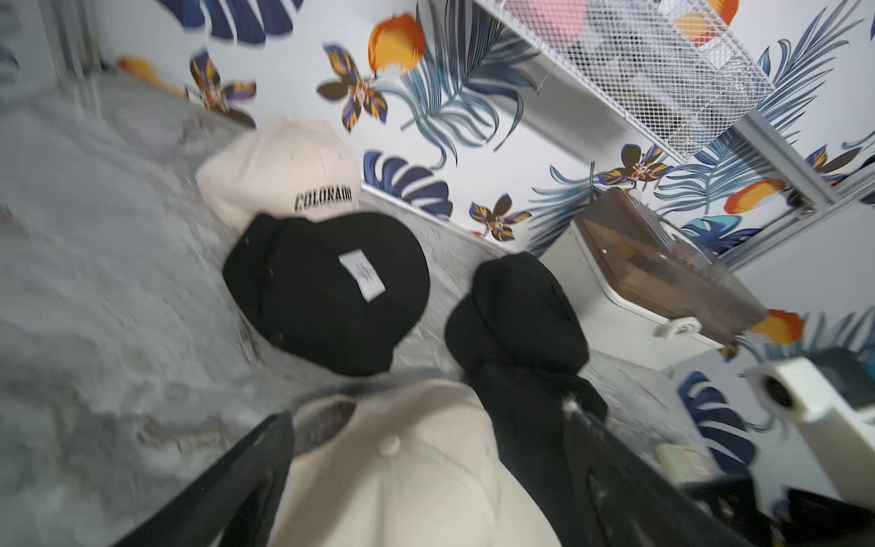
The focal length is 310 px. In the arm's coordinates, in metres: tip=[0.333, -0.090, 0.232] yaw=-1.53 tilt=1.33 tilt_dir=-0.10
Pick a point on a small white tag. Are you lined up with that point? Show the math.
Small white tag: at (353, 260)
Where the gripper would land if lowered straight down: (275, 536)
Gap right in the picture ≈ -0.010 m (as if seen from straight overhead; perspective puts the point's pixel right of the landing spot)
Gap up in the picture ≈ 0.200 m
Picture right, in the arm's axes = (cos(yaw), sin(yaw)) = (cos(-1.53), sin(-1.53)) = (0.041, -0.999)
Picture up, in the arm's axes = (-sin(yaw), cos(yaw)) = (0.999, 0.041)
Move = gap right · picture right + gap up · picture up = -0.010 · (0.041, -0.999) + 0.200 · (0.999, 0.041) = (0.199, 0.018) m
Goal = tip + move = (0.333, -0.090) + (0.199, 0.018) = (0.532, -0.072) m
Length of the move = √(0.199² + 0.018²) = 0.200 m
Lined up (within 0.02 m)? 0.200 ≥ 0.02, so no
